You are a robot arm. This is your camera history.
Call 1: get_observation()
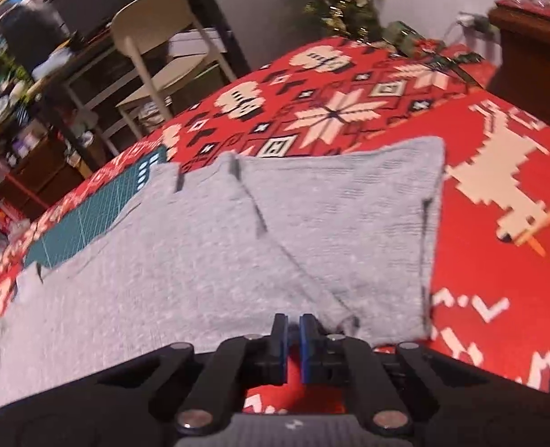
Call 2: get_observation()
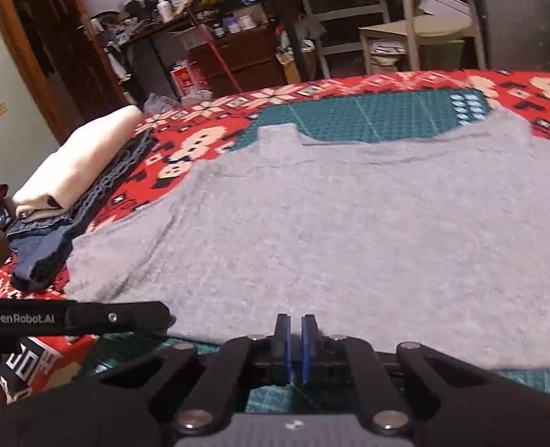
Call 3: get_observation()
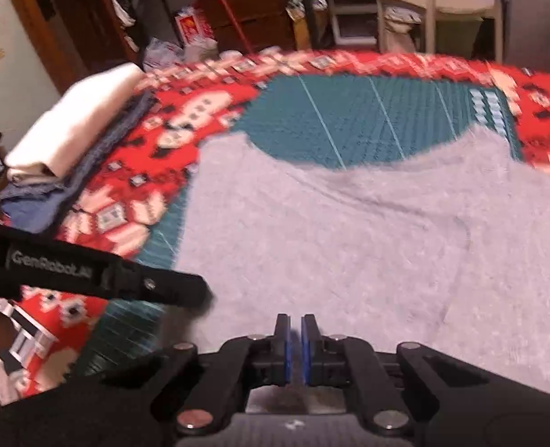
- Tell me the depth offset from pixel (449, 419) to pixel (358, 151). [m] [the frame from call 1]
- 0.204 meters.
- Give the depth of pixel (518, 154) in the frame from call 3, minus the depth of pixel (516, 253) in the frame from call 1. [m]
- 0.095 meters.
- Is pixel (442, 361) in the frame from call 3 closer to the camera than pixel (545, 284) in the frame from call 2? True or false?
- True.
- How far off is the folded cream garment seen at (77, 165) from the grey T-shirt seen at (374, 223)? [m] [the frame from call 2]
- 0.366 meters.
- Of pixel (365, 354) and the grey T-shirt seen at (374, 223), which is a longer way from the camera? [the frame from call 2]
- The grey T-shirt seen at (374, 223).
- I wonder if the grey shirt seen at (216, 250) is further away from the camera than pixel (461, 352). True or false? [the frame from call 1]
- True.
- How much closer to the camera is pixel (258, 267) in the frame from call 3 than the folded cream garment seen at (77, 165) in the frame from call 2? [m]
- 0.166 meters.
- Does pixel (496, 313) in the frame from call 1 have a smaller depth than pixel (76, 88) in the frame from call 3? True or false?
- True.
